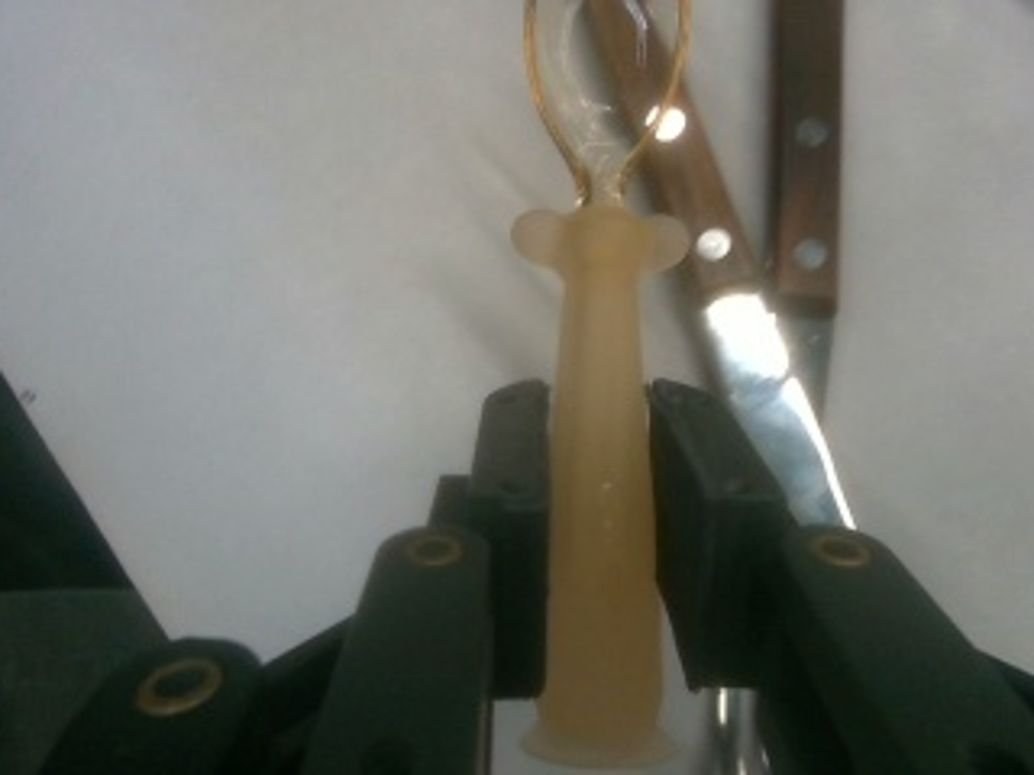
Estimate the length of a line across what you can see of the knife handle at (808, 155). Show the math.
True size ≈ 1.3 cm
Edge pixels: (775, 155), (839, 156)
Size in the image = sqrt((839 - 775)^2 + (156 - 155)^2) = 64 px
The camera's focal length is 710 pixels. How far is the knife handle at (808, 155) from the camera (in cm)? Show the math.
Distance from the camera = focal length * true size / size in the image = 710 * 1.3 / 64 = 14.4 cm
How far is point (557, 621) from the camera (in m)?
0.083
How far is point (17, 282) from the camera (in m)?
0.148
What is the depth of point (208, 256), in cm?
14.7
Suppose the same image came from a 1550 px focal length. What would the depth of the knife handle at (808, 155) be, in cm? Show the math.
Distance from the camera = focal length * true size / size in the image = 1550 * 1.3 / 64 = 31.5 cm
